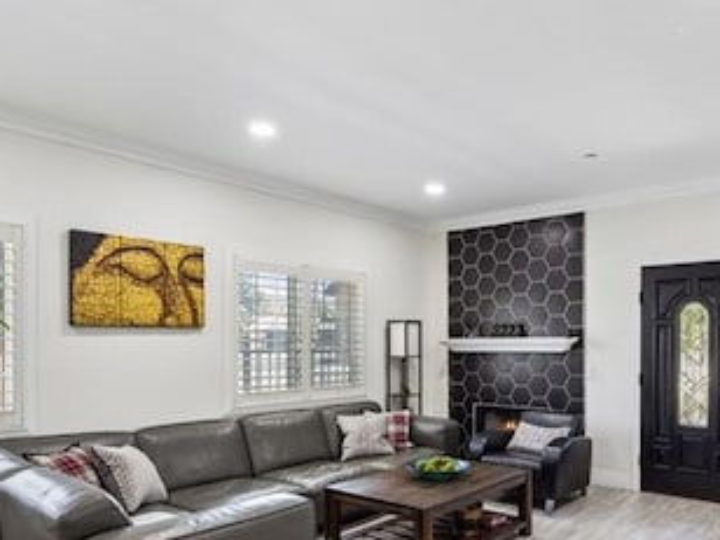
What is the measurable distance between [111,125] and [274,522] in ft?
8.98

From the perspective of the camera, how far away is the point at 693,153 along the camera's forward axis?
418cm

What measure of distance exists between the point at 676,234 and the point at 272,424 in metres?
3.69

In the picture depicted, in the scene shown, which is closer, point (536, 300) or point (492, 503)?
point (492, 503)

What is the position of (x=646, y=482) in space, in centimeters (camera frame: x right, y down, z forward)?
(252, 186, 485)

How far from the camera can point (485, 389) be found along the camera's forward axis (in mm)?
6104

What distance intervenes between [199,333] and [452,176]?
231 centimetres

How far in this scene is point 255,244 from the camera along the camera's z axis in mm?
5104

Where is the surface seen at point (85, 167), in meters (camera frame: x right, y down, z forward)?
(-1.68, -0.61, 4.23)

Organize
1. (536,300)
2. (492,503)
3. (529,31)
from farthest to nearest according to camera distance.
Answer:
(536,300) > (492,503) > (529,31)

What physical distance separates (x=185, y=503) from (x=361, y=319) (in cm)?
264

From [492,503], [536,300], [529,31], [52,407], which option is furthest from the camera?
[536,300]

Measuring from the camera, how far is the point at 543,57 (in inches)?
116

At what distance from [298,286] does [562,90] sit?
2851 mm

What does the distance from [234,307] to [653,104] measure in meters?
3.25

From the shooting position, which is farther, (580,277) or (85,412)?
(580,277)

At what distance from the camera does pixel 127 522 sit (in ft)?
7.62

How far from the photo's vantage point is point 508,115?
3693 mm

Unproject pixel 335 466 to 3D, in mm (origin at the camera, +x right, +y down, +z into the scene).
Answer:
(-160, 1494, 4490)

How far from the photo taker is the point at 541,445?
4.89 metres

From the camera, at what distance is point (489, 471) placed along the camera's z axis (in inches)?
152

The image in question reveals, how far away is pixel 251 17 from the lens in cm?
277

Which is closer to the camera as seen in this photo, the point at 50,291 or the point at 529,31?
the point at 529,31
